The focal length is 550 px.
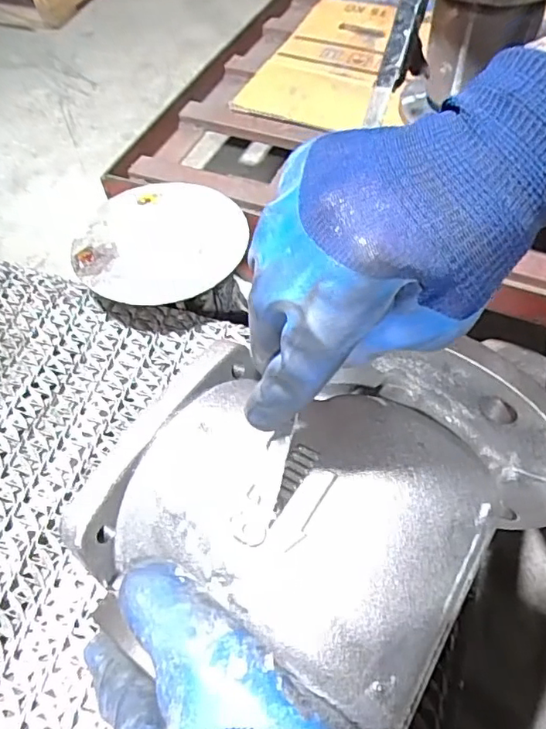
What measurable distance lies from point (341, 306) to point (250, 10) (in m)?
1.485

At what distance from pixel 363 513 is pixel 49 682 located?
0.845 ft

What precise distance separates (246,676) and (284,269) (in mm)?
137

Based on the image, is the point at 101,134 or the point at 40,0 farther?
the point at 40,0

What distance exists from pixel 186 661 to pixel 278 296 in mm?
128

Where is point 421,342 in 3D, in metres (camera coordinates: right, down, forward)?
(0.057, -0.009, 0.214)

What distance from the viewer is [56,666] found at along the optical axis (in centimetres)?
36.4

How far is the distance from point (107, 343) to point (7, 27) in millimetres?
1116

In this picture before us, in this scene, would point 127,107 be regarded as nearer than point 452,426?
No

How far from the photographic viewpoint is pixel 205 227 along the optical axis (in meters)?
0.541

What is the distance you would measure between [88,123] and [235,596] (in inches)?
42.63

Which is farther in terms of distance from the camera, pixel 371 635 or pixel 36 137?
pixel 36 137

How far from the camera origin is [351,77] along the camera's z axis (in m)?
0.900

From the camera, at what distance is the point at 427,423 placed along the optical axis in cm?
27.8

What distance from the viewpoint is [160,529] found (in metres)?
0.265

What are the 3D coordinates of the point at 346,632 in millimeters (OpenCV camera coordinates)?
(30, 109, 225)

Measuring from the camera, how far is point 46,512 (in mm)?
429

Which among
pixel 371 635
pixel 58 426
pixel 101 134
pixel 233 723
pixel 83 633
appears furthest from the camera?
pixel 101 134

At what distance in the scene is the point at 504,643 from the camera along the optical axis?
527 mm

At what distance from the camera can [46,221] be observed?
35.54 inches

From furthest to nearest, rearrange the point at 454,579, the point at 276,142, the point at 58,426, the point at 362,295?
1. the point at 276,142
2. the point at 58,426
3. the point at 454,579
4. the point at 362,295

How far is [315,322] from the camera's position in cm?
20.1

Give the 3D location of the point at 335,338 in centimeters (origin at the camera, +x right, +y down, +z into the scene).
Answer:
(2.3, -0.9, 20.2)
